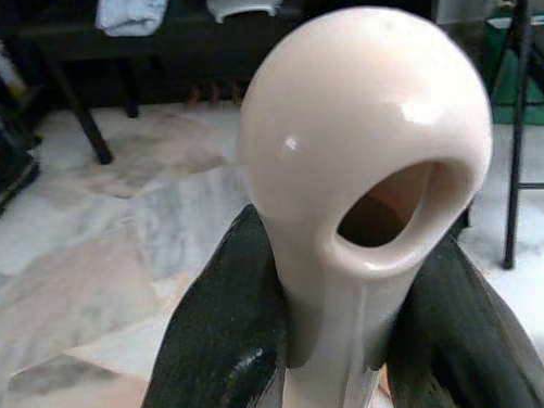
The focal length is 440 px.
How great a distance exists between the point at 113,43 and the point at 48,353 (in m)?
0.692

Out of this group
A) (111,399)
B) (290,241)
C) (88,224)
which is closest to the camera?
(290,241)

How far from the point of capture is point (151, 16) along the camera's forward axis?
0.966m

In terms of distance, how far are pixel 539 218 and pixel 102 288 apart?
102.7 centimetres

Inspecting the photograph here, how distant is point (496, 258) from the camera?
94.9 centimetres

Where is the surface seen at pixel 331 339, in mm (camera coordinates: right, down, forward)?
(9, 21, 69)

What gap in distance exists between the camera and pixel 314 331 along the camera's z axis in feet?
0.224

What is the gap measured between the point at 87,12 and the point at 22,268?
2.090 feet

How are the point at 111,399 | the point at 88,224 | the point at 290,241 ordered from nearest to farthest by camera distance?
1. the point at 290,241
2. the point at 111,399
3. the point at 88,224

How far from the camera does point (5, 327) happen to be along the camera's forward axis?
3.305 ft

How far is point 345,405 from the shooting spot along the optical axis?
3.55 inches

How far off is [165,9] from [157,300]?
0.656m

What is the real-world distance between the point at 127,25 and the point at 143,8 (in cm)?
5.2

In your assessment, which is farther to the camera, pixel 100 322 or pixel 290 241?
pixel 100 322

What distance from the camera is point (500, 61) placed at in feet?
3.063

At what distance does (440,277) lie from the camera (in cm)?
6.9

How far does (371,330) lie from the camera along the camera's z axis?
67 mm

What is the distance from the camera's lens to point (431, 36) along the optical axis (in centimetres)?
5.9

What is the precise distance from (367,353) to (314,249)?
28mm

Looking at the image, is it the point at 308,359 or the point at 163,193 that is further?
the point at 163,193

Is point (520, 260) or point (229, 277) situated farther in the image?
point (520, 260)

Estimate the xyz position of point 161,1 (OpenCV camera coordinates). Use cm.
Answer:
(-24.7, -45.3, 98.9)

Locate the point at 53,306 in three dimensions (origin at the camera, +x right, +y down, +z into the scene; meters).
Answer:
(-0.486, 0.229, 1.024)
